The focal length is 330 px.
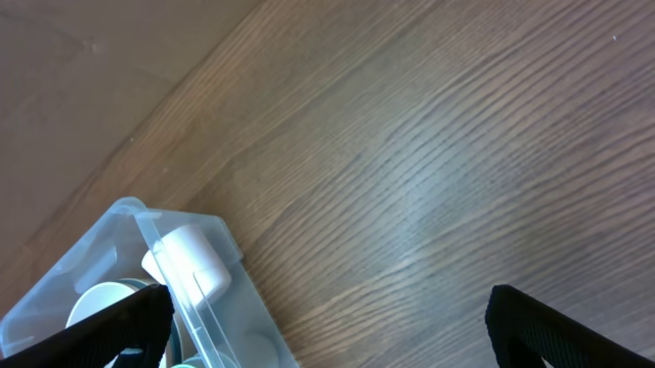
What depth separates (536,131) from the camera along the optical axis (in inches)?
12.28

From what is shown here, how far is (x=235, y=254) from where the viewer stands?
43.3cm

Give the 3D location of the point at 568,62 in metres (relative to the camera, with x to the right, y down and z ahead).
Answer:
(0.227, -0.111, 0.305)

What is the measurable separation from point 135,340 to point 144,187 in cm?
49.5

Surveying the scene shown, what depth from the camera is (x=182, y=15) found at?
415mm

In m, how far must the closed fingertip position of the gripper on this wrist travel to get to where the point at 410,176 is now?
0.280

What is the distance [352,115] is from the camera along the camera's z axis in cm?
38.7

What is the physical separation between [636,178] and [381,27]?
28.4cm

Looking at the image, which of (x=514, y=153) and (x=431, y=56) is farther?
(x=431, y=56)

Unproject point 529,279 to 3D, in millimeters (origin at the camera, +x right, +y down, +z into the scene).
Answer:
(191, 91, 307)

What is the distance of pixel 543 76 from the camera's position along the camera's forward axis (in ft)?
1.025

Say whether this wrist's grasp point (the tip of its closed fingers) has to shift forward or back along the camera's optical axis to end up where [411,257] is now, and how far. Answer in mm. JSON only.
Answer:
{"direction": "forward", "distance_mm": 256}

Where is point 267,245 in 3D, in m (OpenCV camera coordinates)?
(-0.072, 0.080, 0.421)

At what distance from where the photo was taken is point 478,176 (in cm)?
33.0

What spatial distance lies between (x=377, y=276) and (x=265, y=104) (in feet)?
0.839

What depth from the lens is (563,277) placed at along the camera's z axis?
29.7 centimetres

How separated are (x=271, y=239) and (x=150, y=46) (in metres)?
0.295

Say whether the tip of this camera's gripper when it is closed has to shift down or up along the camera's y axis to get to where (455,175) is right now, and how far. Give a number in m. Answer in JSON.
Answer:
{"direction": "up", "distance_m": 0.042}

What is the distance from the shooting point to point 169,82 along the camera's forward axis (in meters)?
0.488

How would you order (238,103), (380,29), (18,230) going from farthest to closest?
(18,230), (238,103), (380,29)

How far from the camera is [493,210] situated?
0.322 meters

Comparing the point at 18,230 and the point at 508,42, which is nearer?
the point at 508,42

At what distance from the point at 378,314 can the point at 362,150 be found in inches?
7.14

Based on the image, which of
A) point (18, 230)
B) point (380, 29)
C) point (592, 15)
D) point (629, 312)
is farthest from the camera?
point (18, 230)

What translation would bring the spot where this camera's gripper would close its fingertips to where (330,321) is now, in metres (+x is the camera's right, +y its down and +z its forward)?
(0.007, 0.125, 0.287)

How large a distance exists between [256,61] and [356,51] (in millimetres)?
141

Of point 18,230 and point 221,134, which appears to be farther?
point 18,230
